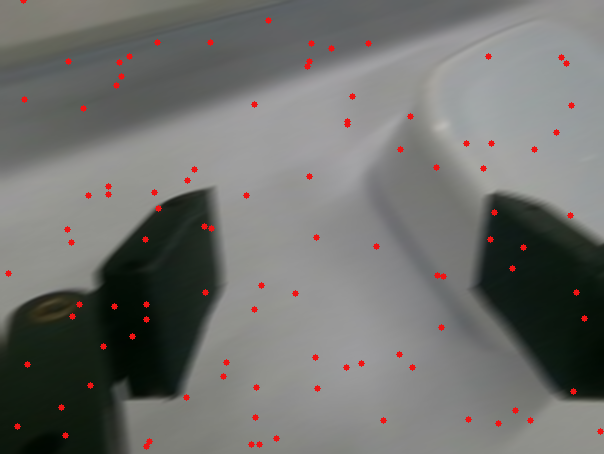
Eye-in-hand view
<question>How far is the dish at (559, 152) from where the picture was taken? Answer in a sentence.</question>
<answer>The distance between the lens and the dish at (559, 152) is 0.161 m.</answer>
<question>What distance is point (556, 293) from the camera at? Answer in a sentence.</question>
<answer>Seen from the camera, point (556, 293) lies at a depth of 0.080 m.</answer>
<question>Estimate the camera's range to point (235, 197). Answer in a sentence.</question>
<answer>The range from the camera to point (235, 197) is 0.193 m.</answer>
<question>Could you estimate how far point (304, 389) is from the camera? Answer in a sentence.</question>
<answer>The camera depth at point (304, 389) is 0.168 m.</answer>
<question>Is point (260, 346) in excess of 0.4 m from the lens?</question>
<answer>No.</answer>
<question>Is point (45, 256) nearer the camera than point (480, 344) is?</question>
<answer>Yes.</answer>
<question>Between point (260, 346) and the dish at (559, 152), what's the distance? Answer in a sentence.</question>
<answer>From point (260, 346) to the dish at (559, 152) it is 0.135 m.</answer>
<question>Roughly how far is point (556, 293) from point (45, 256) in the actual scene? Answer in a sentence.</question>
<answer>A string stretched from point (556, 293) to point (45, 256) would measure 0.165 m.</answer>
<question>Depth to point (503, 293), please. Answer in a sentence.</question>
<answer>The camera sees point (503, 293) at a depth of 0.096 m.</answer>
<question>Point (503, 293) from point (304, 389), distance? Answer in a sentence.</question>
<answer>In the real scene, point (503, 293) and point (304, 389) are separated by 0.096 m, point to point.</answer>
